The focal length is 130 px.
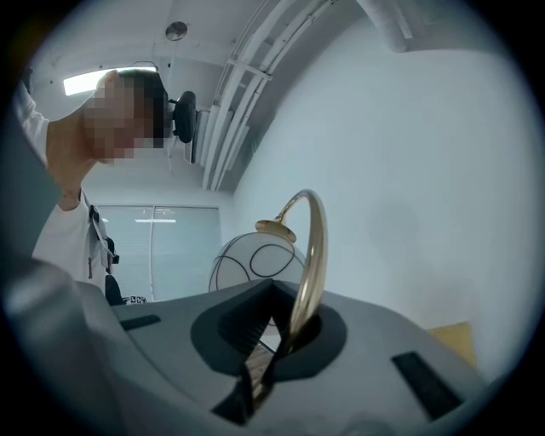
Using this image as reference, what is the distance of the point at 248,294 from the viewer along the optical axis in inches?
2.83

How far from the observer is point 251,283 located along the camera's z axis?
3.40 inches

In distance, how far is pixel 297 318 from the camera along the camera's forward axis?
6.0 centimetres

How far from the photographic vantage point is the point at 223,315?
0.054m

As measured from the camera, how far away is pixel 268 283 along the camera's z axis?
0.297ft

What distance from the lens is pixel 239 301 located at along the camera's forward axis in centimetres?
6.4

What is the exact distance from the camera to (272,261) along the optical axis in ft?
0.380

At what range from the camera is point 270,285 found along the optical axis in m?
0.091
